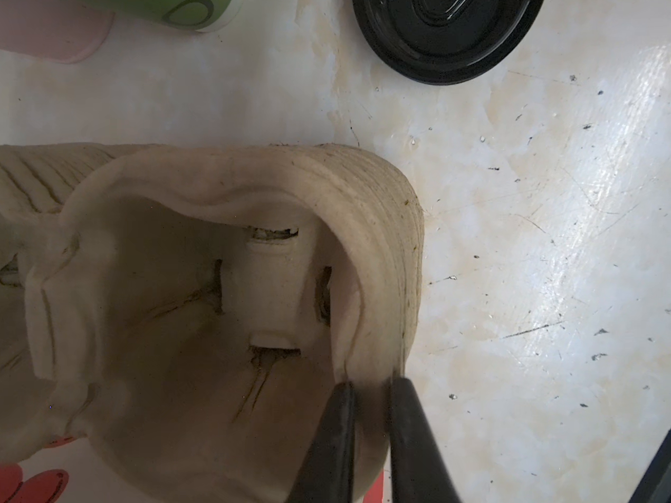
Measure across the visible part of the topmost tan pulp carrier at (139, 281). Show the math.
Physical size ~ 9.6 cm
Endpoints: (139, 489), (140, 145)
Size in the image = sqrt((140 - 139)**2 + (489 - 145)**2) = 344 px
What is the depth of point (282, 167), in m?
0.084
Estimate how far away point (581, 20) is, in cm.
18.5
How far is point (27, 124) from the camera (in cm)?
26.2
